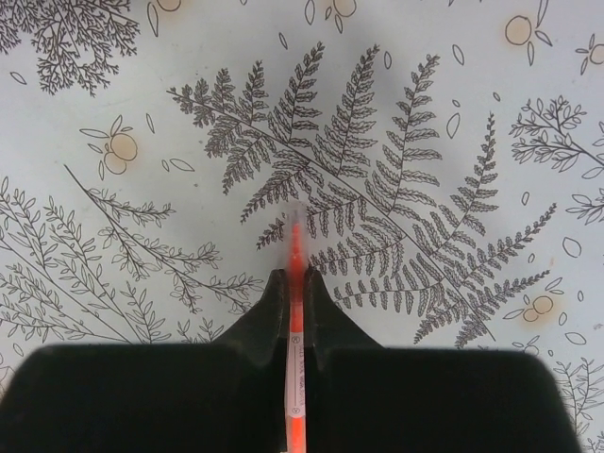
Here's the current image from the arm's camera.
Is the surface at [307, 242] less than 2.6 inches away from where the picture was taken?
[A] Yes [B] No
[B] No
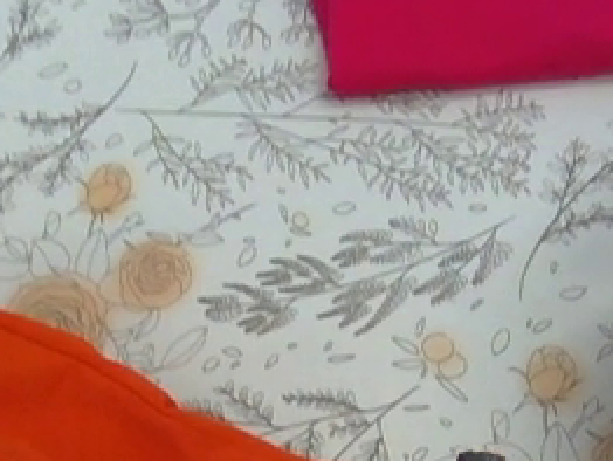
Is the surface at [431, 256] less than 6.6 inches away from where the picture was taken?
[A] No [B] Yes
[A] No
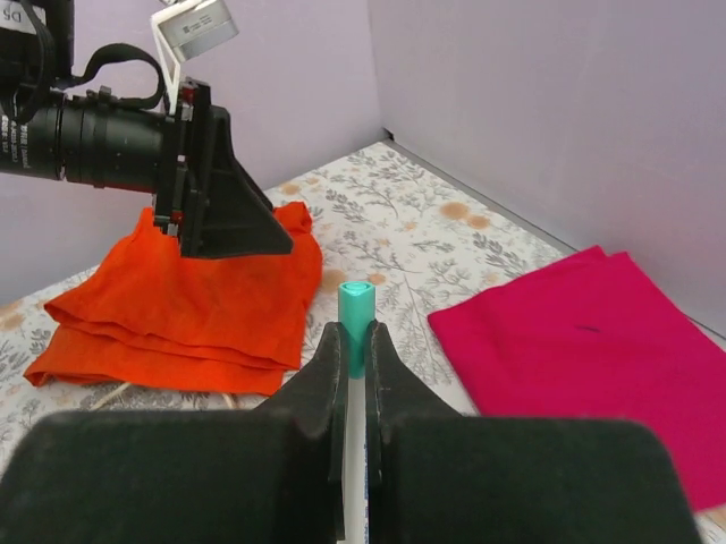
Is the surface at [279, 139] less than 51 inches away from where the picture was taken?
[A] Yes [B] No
[A] Yes
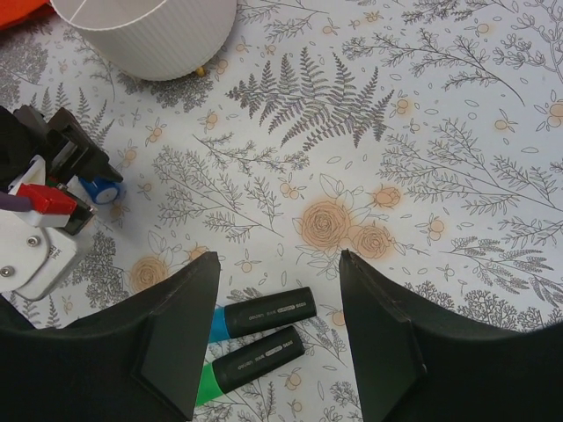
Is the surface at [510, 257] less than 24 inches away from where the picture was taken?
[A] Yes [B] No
[A] Yes
